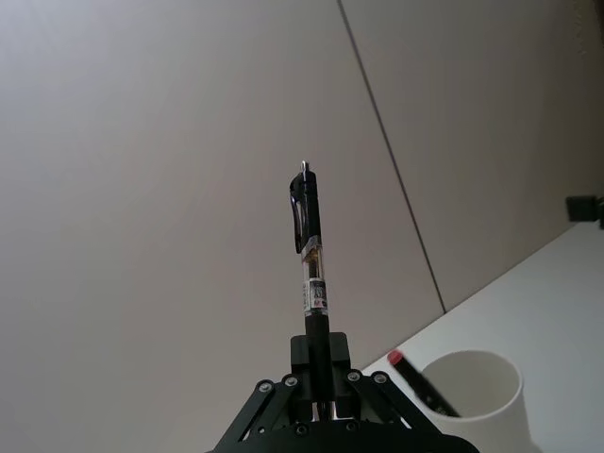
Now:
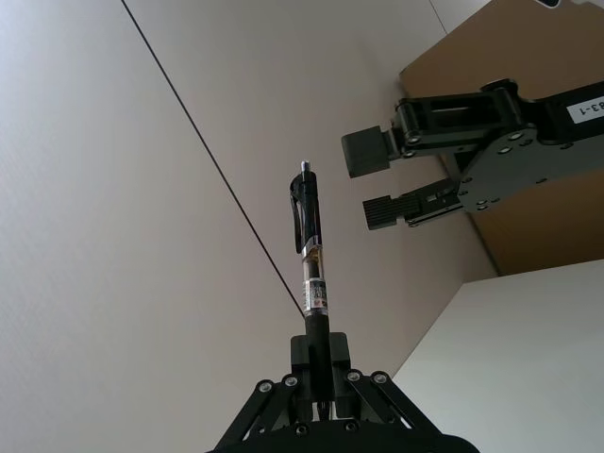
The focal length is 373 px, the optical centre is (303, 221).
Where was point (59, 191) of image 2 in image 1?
[206, 44]
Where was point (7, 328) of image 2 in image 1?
[162, 161]
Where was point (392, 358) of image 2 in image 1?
[488, 268]
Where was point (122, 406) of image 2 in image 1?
[242, 245]
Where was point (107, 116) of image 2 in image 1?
out of view
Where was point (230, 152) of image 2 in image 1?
[367, 24]
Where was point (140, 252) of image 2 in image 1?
[269, 115]
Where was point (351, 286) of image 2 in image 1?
[464, 189]
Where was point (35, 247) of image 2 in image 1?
[184, 95]
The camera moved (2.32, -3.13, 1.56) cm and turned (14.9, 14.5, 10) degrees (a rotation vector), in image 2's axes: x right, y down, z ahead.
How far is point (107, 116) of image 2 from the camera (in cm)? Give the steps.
Match in image 1: out of view, so can't triangulate
Depth by eye ~ 48.3 cm
